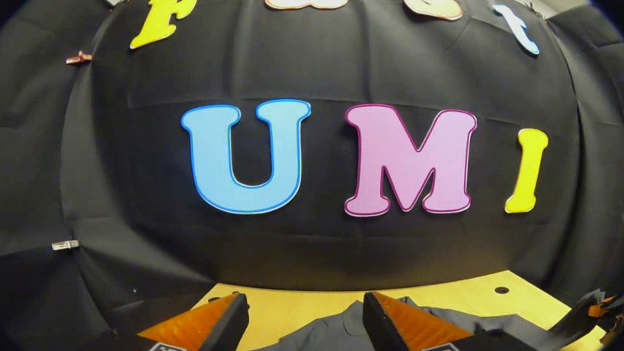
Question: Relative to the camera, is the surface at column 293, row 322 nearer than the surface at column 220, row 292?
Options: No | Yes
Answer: Yes

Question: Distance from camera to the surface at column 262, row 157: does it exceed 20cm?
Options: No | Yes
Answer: Yes

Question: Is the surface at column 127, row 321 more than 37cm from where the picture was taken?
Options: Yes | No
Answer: Yes

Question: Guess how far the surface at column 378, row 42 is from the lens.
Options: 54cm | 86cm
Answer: 54cm

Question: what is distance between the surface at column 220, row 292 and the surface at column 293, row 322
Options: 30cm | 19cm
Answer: 30cm

